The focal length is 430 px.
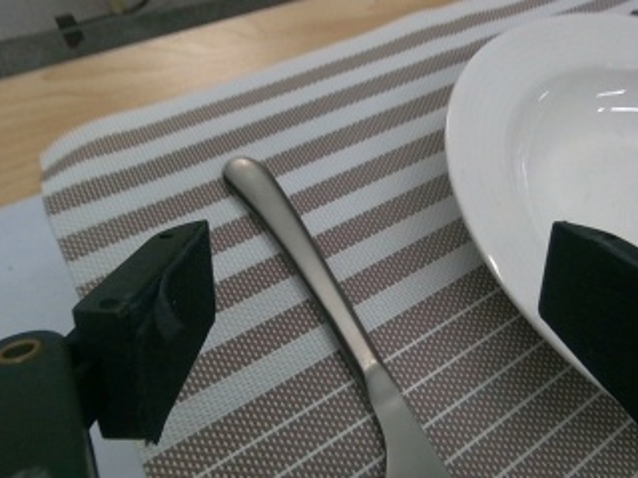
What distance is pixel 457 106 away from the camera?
17.1cm

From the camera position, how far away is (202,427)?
14.1cm

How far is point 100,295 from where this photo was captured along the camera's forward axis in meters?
0.070

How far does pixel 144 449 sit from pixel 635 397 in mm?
133

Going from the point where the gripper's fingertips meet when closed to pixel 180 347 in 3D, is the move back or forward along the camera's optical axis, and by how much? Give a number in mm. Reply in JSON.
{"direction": "back", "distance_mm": 29}

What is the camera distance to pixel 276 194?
183 mm

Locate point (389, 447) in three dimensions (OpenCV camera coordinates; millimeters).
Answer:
(23, 69, 141)

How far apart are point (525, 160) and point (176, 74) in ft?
0.613

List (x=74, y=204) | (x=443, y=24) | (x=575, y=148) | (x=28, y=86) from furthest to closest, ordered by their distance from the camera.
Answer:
(x=443, y=24) → (x=28, y=86) → (x=575, y=148) → (x=74, y=204)

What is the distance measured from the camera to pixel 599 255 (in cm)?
8.2

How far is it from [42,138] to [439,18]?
229mm

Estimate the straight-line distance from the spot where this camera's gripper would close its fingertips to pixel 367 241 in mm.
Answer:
68

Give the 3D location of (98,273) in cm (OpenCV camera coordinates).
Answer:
(-8.3, 1.3, 16.4)

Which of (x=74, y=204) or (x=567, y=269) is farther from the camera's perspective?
(x=74, y=204)

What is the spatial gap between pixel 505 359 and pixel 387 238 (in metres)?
0.065

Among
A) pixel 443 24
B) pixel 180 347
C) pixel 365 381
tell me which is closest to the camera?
pixel 180 347

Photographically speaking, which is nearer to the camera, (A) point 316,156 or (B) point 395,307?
(B) point 395,307

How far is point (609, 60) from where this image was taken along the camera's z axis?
0.206 metres

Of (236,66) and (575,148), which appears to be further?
(236,66)

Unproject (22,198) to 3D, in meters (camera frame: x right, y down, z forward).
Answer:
(-0.128, -0.018, 0.190)

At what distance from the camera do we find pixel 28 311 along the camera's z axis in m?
0.155

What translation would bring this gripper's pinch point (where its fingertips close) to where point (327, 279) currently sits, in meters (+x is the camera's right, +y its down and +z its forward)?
(-0.010, 0.009, 0.055)

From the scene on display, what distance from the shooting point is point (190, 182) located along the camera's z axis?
18.8 cm

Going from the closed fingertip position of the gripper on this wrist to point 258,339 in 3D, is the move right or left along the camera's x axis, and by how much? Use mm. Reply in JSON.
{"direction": "left", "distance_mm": 36}

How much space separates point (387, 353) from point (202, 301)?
87 mm

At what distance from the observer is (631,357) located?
2.98 inches

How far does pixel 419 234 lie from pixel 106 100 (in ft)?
0.566
